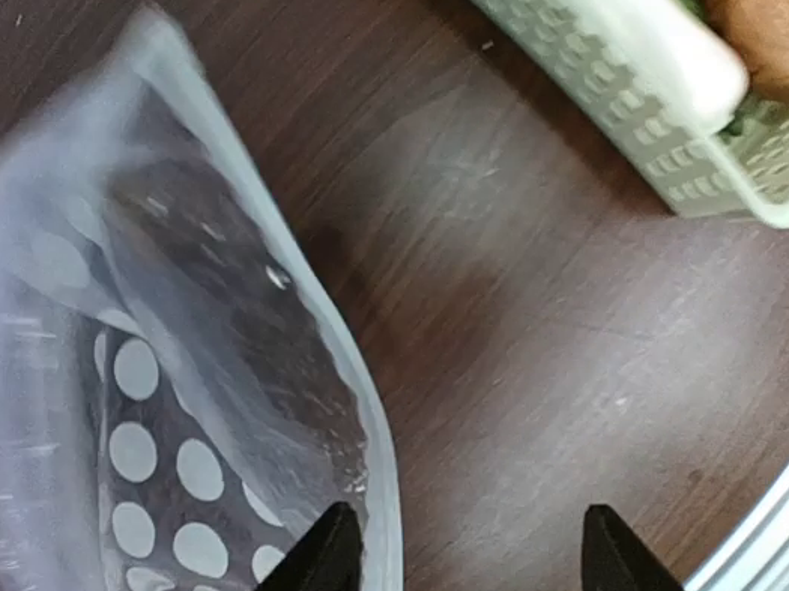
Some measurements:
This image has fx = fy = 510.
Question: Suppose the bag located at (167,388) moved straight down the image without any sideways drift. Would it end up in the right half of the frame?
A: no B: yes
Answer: A

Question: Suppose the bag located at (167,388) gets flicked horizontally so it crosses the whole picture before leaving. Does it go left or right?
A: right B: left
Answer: A

